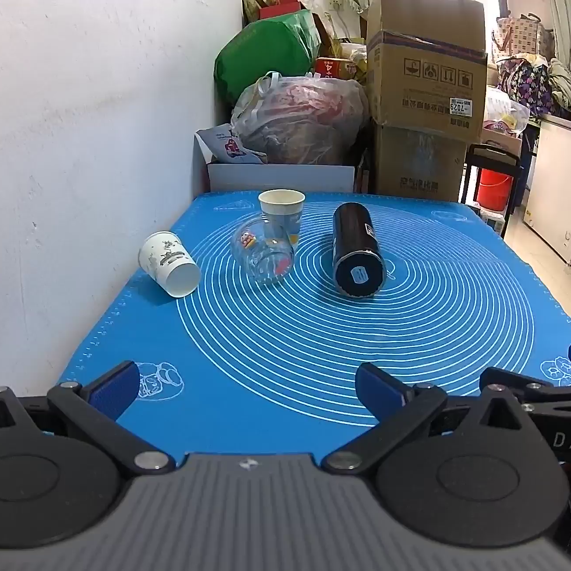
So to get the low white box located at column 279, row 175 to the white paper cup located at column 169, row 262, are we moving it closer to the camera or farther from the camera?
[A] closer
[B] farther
[A]
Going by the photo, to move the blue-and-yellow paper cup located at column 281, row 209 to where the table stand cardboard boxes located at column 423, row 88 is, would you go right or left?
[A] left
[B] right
[B]
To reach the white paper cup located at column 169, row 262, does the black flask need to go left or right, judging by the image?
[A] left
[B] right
[A]
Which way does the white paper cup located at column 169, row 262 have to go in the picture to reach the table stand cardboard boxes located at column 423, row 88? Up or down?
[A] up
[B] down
[A]
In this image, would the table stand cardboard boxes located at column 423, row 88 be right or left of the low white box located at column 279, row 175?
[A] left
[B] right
[B]
